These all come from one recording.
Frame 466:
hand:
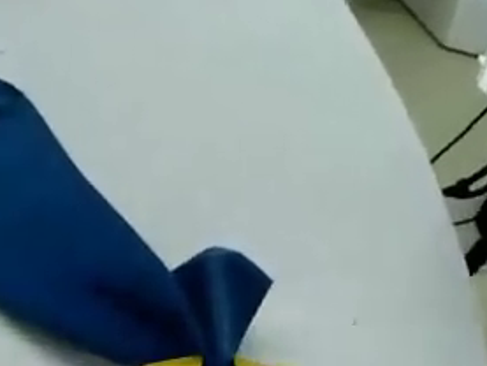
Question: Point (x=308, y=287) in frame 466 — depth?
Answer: 20.2 cm

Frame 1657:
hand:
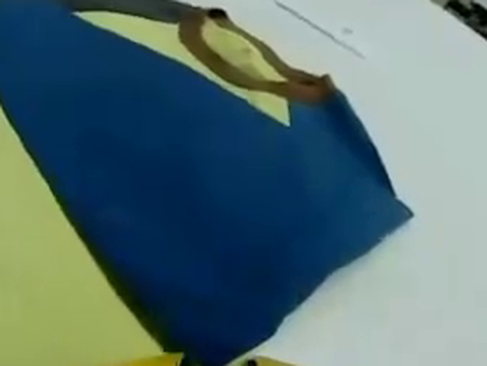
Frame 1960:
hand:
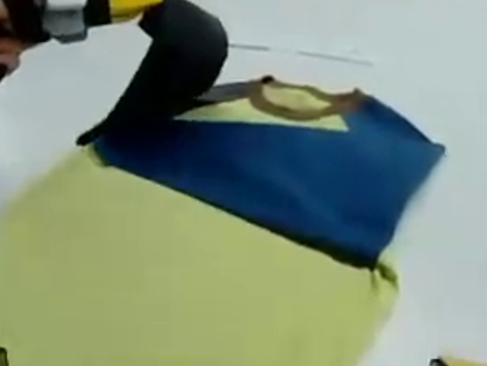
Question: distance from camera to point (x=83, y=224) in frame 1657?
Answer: 14.7 cm

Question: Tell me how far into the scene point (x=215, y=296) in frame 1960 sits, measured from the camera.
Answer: 22.9 cm

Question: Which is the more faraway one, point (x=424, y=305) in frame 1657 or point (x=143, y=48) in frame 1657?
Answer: point (x=143, y=48) in frame 1657

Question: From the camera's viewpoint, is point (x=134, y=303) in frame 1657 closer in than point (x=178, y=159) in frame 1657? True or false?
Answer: true

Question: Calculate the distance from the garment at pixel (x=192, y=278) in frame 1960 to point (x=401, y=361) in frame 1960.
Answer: 14.3 cm

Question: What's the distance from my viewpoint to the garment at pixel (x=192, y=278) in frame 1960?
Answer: 24.2 cm

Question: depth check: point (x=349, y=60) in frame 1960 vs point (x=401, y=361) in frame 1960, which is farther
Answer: point (x=349, y=60) in frame 1960

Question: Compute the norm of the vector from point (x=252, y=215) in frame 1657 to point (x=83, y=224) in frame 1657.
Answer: 7.5 cm

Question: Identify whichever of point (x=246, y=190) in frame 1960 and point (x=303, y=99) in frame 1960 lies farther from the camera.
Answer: point (x=303, y=99) in frame 1960

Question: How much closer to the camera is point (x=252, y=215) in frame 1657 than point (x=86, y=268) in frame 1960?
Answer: 9.3 cm

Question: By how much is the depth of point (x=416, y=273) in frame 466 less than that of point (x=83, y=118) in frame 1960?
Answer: 26.5 cm

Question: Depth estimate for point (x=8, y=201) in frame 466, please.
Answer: 21.7 cm

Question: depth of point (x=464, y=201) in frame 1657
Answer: 24.5 cm

